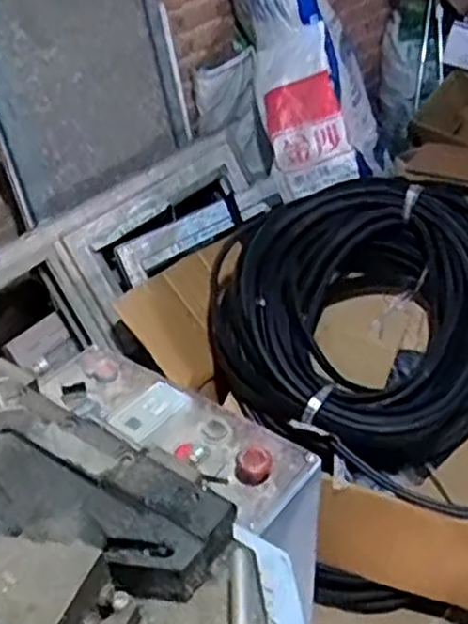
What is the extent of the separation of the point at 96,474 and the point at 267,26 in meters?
1.737

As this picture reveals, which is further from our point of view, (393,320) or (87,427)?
(393,320)

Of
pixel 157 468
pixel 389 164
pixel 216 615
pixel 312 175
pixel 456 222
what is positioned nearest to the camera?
pixel 216 615

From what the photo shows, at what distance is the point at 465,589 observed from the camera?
1.499 metres

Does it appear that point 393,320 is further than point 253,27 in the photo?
No

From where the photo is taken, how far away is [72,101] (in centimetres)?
173.3

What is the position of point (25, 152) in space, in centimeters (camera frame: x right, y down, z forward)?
(-46.1, -35.3, 167.4)

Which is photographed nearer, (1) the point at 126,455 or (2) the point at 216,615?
(2) the point at 216,615

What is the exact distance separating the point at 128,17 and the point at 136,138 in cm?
29.3

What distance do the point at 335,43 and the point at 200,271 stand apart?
34.60 inches

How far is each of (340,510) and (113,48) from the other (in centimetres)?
120.5

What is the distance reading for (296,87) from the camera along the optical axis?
6.695 feet

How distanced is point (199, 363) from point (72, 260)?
36.6 cm

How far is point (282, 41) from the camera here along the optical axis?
2.118 metres

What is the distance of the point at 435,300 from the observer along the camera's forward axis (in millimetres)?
1645

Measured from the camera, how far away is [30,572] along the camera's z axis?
56.9 cm

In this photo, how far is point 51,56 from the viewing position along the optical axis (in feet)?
5.451

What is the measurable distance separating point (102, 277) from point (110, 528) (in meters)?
1.120

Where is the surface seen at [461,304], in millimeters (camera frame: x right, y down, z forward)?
(471, -16, 1520)

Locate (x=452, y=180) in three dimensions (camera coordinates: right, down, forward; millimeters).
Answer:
(642, -385, 2164)

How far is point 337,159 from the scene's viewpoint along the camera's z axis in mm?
2101

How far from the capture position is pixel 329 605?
1.612 meters

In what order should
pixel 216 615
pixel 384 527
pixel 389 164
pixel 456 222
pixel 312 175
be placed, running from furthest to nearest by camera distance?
pixel 389 164 → pixel 312 175 → pixel 456 222 → pixel 384 527 → pixel 216 615
